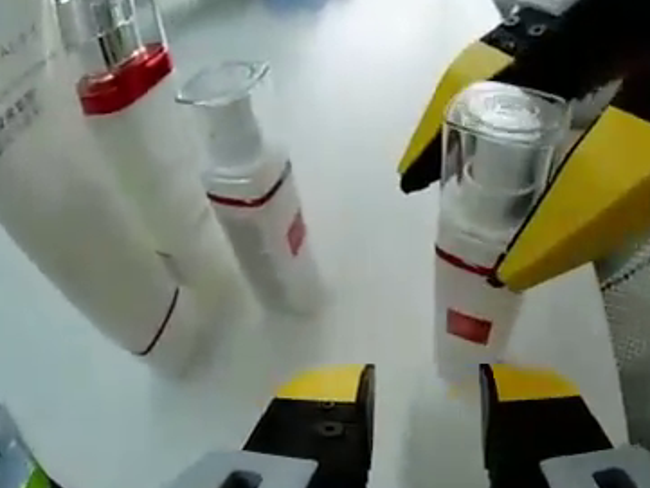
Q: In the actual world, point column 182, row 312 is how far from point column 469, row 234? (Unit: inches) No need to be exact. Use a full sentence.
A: distance from point column 182, row 312 to point column 469, row 234 is roughly 6in
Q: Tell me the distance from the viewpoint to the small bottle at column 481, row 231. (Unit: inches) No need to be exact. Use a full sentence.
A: The small bottle at column 481, row 231 is at a depth of 3in.
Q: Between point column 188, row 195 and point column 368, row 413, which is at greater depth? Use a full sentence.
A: Out of point column 188, row 195 and point column 368, row 413, the one further from the camera is point column 188, row 195.
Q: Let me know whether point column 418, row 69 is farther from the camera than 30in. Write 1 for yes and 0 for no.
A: 0
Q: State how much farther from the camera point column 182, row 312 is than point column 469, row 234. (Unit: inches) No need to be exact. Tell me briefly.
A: Depth-wise, point column 182, row 312 exceeds point column 469, row 234 by 3in.
